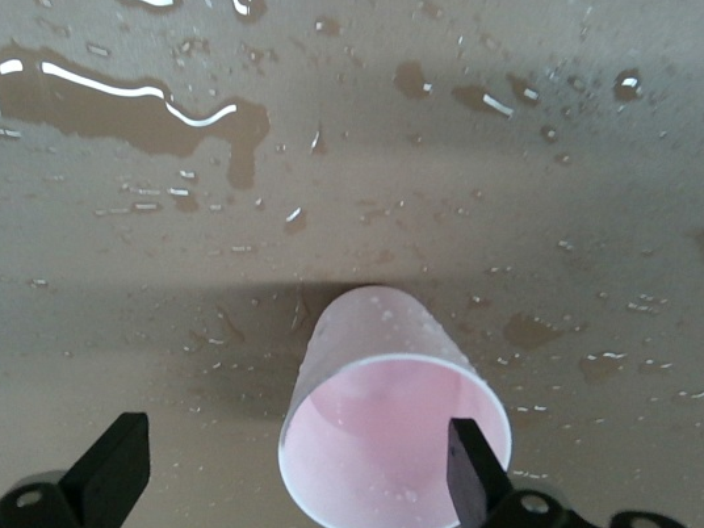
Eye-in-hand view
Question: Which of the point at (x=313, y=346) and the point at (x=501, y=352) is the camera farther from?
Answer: Out of the point at (x=313, y=346) and the point at (x=501, y=352), the one further from the camera is the point at (x=501, y=352).

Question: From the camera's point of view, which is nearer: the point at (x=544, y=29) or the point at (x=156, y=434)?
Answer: Of the point at (x=544, y=29) and the point at (x=156, y=434), nearest the camera position is the point at (x=544, y=29).

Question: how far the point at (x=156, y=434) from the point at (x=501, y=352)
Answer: The real-world distance between the point at (x=156, y=434) and the point at (x=501, y=352) is approximately 0.183 m.

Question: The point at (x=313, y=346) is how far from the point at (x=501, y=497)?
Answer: The distance from the point at (x=501, y=497) to the point at (x=313, y=346) is 0.104 m.

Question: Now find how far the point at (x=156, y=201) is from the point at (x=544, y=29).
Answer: The 3D distance between the point at (x=544, y=29) and the point at (x=156, y=201) comes to 0.178 m.

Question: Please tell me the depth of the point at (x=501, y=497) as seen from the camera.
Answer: Seen from the camera, the point at (x=501, y=497) lies at a depth of 0.114 m.

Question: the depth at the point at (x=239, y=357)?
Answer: From the lens, the point at (x=239, y=357) is about 0.252 m away.

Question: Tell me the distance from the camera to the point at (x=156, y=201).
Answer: The range from the camera to the point at (x=156, y=201) is 0.222 m.

